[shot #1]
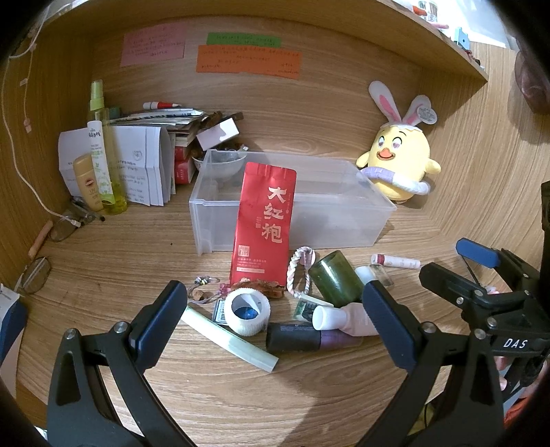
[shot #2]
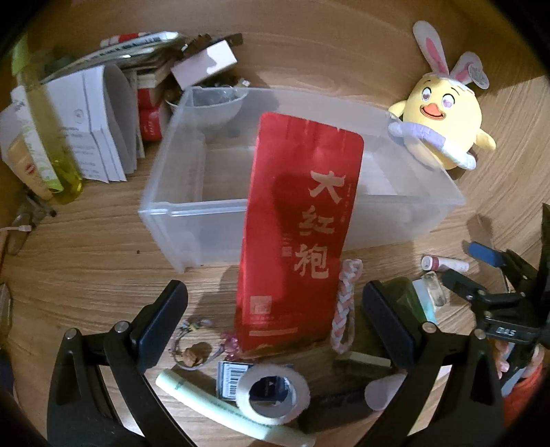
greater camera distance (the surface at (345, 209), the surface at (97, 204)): surface at (97, 204)
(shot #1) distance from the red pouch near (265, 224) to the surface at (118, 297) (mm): 184
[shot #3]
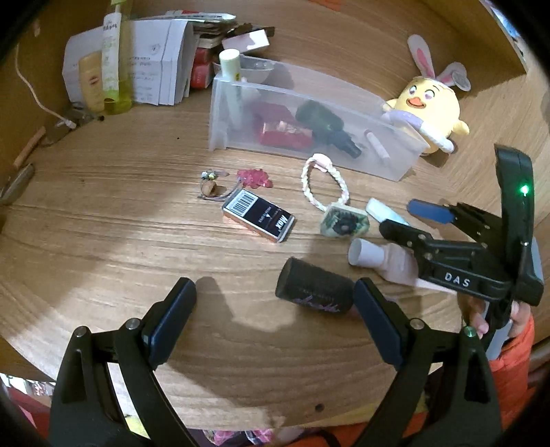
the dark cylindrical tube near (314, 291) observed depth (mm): 113
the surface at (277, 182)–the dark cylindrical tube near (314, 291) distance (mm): 114
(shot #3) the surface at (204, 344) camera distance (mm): 101
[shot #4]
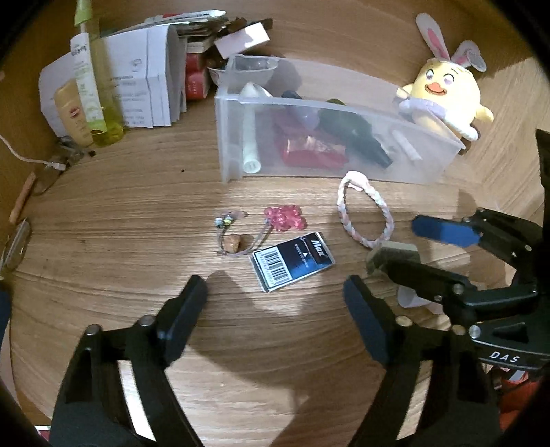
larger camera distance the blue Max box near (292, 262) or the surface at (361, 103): surface at (361, 103)
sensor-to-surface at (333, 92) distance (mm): 254
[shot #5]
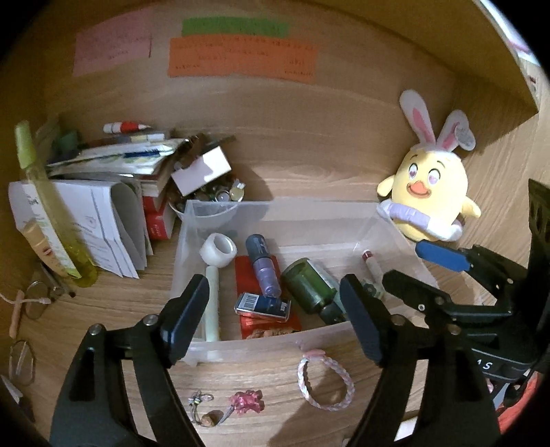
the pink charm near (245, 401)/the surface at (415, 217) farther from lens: surface at (415, 217)
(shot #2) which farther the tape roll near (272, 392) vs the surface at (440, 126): surface at (440, 126)
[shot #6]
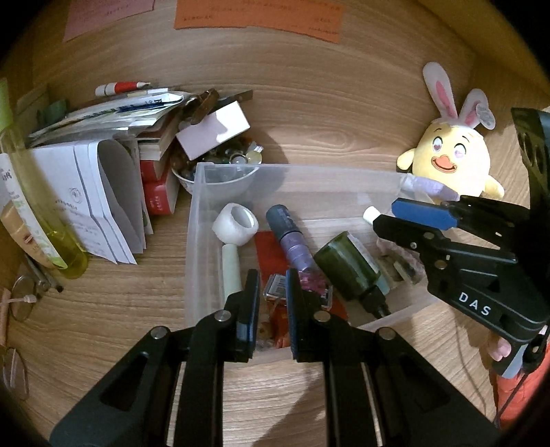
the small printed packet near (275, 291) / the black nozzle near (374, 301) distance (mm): 88
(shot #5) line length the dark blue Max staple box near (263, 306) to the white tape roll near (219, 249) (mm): 89
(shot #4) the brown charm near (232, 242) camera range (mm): 137
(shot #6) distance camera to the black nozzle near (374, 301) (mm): 158
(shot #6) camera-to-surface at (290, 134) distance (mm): 290
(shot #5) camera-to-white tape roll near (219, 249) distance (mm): 239
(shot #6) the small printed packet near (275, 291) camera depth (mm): 152
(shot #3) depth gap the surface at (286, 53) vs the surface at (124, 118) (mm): 107
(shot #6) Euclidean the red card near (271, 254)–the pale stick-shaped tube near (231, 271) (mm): 45
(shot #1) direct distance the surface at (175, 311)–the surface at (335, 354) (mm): 153
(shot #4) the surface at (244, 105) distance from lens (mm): 117
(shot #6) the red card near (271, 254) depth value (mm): 202
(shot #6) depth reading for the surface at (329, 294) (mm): 154
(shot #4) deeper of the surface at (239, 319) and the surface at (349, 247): surface at (349, 247)
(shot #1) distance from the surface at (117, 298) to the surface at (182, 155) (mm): 248
